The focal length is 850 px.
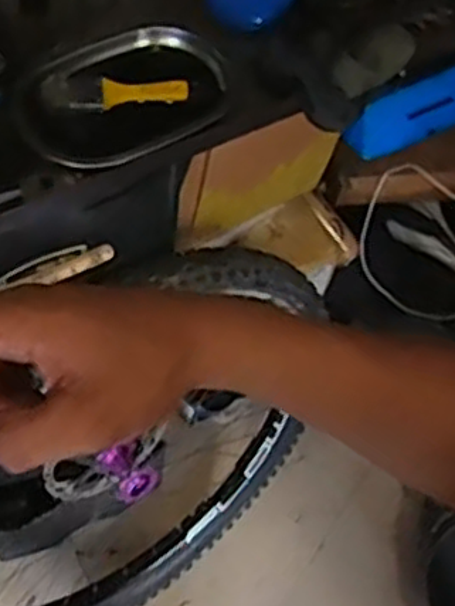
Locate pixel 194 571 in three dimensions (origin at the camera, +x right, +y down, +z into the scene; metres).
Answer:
(-0.057, 0.431, 1.438)

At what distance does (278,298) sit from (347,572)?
0.60m

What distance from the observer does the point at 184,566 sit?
143.3 centimetres

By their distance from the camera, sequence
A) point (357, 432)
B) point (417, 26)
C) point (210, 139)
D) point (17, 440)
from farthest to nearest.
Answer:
point (417, 26), point (210, 139), point (357, 432), point (17, 440)

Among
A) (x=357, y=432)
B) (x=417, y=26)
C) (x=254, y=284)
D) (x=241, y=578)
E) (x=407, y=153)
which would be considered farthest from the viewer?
(x=241, y=578)

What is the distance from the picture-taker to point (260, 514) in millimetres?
1474

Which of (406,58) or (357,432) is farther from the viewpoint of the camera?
(406,58)

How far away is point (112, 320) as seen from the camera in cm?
37.4

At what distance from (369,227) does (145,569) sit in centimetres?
64.8

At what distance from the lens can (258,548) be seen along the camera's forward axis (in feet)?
4.82

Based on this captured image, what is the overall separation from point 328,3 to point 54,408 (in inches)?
26.14

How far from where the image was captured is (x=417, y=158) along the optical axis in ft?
4.24

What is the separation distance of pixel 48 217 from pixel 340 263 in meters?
0.64

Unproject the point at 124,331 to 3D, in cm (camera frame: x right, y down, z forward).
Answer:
(-4.6, 1.2, 37.4)

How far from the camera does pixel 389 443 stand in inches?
17.31

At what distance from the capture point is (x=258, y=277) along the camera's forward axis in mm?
1028

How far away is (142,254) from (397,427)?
20.82 inches

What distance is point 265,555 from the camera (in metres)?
1.47

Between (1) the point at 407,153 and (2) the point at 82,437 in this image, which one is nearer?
(2) the point at 82,437

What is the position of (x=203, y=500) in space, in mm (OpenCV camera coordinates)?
(-43, 317, 1430)

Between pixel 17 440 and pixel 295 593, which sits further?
pixel 295 593

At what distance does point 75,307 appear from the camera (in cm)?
37.0

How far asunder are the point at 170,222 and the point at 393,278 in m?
0.59
